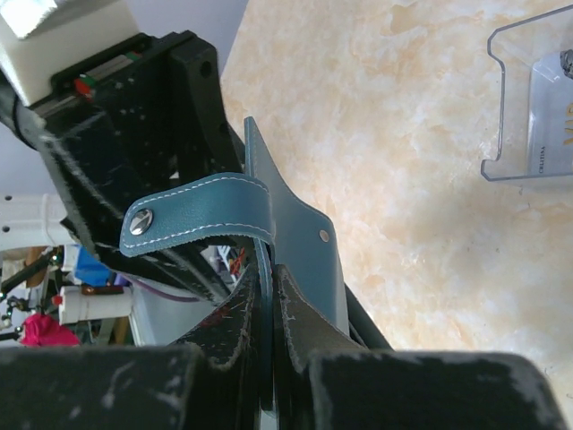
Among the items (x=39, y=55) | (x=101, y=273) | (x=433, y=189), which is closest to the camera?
(x=39, y=55)

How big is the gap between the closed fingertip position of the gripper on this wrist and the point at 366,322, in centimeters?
27.0

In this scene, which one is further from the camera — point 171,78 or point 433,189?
point 433,189

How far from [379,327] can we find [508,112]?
21.9 centimetres

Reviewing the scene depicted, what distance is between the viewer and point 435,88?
1.124ft

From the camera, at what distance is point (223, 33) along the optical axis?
669 mm

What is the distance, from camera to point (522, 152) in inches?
11.15

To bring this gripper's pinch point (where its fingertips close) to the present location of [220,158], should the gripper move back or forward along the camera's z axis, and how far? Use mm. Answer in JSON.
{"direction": "forward", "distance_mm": 46}

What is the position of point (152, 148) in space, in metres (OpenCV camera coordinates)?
(-0.063, -0.031, 0.180)

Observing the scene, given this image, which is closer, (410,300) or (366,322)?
(410,300)

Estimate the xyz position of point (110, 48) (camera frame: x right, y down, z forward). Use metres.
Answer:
(-0.072, -0.068, 0.156)

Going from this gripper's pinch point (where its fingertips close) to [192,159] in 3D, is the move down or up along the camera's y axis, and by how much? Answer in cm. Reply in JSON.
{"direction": "up", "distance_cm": 4.9}

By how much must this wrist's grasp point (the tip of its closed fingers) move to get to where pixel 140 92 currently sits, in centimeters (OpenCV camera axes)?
(-5.6, -7.3, 1.4)

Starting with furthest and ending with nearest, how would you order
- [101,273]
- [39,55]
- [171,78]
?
[101,273]
[171,78]
[39,55]

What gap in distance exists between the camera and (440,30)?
1.120ft

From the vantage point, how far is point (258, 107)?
0.575 m

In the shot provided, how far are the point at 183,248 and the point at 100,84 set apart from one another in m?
0.077

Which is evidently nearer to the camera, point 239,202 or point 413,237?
point 239,202

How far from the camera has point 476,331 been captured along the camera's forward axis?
0.987 ft

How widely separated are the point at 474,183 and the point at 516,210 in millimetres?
39

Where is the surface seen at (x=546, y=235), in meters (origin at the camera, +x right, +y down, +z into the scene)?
(0.180, 0.014, 0.268)

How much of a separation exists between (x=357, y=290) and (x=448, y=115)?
0.619 ft

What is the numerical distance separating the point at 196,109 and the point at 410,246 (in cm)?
24.7

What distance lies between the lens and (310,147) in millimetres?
475

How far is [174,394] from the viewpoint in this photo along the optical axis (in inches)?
1.21

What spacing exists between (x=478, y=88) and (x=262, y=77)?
0.336m

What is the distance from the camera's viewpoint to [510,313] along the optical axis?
0.926 ft
